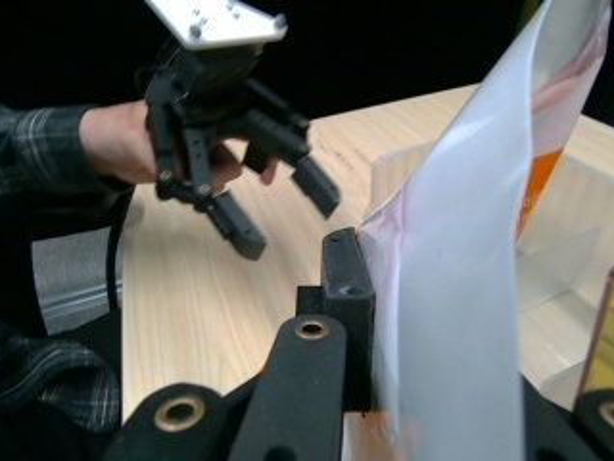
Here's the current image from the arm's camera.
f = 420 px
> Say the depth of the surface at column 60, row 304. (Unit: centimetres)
~128.6cm
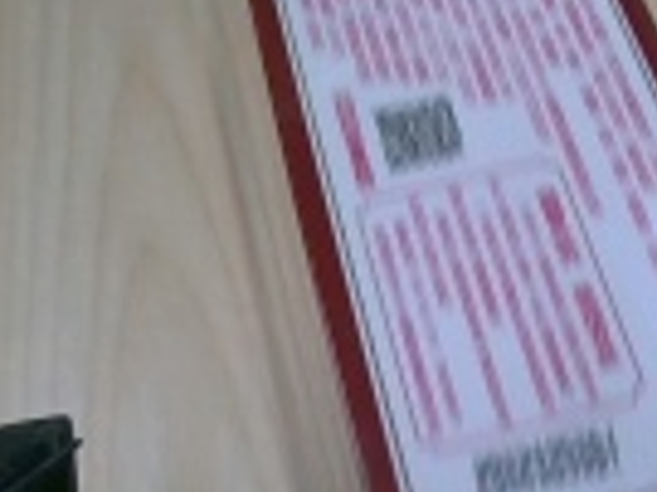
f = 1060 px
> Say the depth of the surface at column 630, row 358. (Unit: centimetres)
~12.4cm
